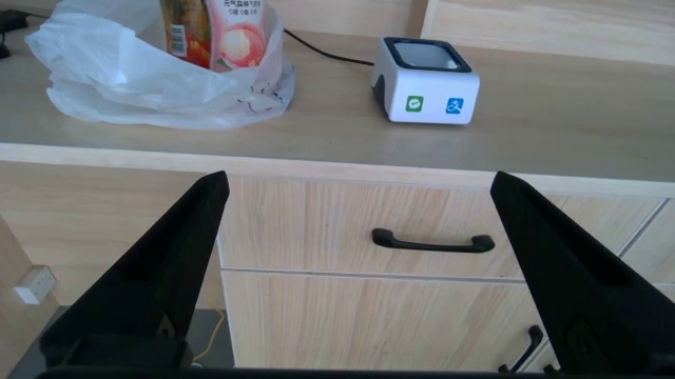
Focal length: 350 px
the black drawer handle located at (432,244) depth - 35.9 cm
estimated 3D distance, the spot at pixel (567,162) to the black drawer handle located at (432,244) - 15.6 cm
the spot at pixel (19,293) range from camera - 97.2 cm
